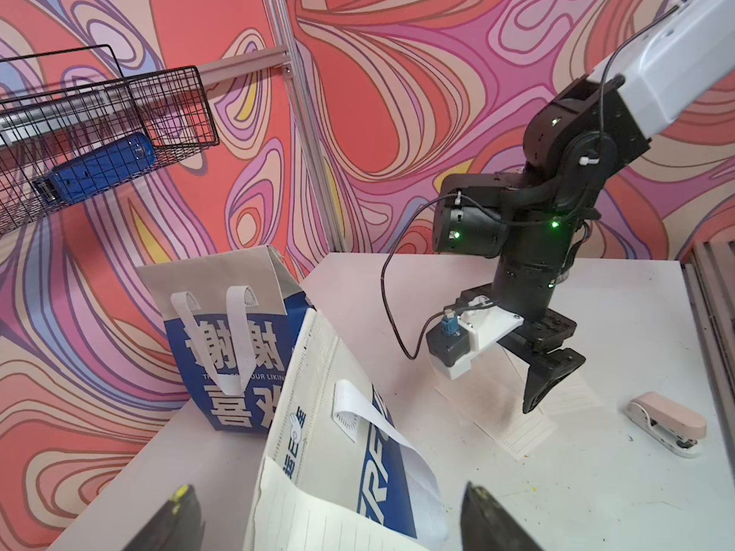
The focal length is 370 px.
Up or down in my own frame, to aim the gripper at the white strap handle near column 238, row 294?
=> Down.
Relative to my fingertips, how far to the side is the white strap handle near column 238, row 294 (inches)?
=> 3.9 inches left.
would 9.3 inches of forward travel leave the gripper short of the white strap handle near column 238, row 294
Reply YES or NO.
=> YES.
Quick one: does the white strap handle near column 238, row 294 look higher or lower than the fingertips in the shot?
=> Higher.
